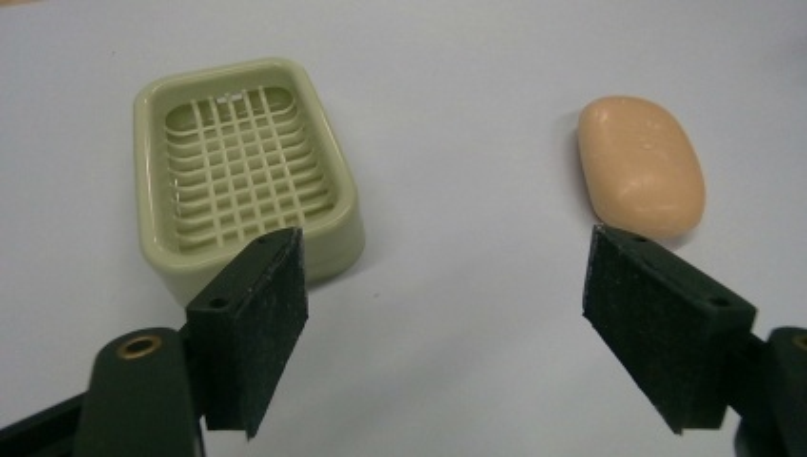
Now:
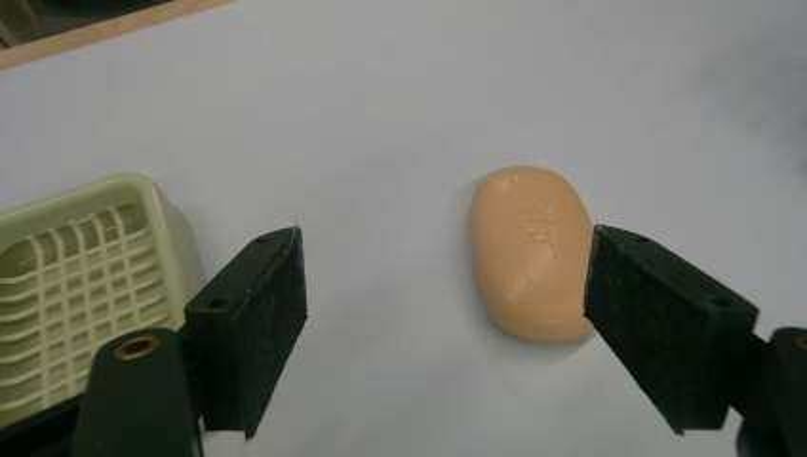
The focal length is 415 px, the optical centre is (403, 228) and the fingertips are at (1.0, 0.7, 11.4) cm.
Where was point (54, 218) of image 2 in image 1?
[214, 87]
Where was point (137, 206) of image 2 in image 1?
[287, 91]
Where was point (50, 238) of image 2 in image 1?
[208, 105]
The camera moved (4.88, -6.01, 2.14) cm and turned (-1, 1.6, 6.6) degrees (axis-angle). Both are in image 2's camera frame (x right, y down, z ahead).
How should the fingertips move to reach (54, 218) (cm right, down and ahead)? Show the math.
Match in image 1: (214, 87)
Lens distortion: small
Corrected for the turn = (214, 87) rotated by (1, -1.6, -6.6) degrees = (183, 101)
Parallax in x = 183 − 54 = 129 px
Pixels from centre = 183 − 403 = -220 px
Depth = (focal length × move right − pixels from centre × move ahead) ÷ parallax = (415 × 4.88 − (-220) × 2.14) ÷ 129 = (2025.2 − (-470.8)) ÷ 129 = 2496 ÷ 129 = 19.3 cm
Right of the camera ≈ -16.5 cm
Down from the camera ≈ -0.5 cm
Offset = (right, down, depth) − fingertips = (-16.5, -0.5, 19.3) − (1.0, 0.7, 11.4) = (-17.5, -1.2, 7.9) cm
Would the fingertips close on that exact spot? no
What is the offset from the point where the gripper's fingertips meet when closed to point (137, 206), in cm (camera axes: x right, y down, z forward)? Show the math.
Match in image 1: (287, 91)
Lens distortion: small
Corrected for the turn = (287, 91) rotated by (1, -1.6, -6.6) degrees = (258, 97)
Parallax in x = 258 − 137 = 121 px
Pixels from centre = 258 − 403 = -145 px
Depth = (focal length × move right − pixels from centre × move ahead) ÷ parallax = (415 × 4.88 − (-145) × 2.14) ÷ 121 = (2025.2 − (-310.3)) ÷ 121 = 2335.5 ÷ 121 = 19.3 cm
Right of the camera = (x − centre x) × depth ÷ focal length = (137 − 403) × 19.3 ÷ 415 = -12.4 cm
Down from the camera = (y − centre y) × depth ÷ focal length = (206 − 228) × 19.3 ÷ 415 = -1.0 cm
Offset = (right, down, depth) − fingertips = (-12.4, -1.0, 19.3) − (1.0, 0.7, 11.4) = (-13.4, -1.7, 7.9) cm
Would the fingertips close on that exact spot? no
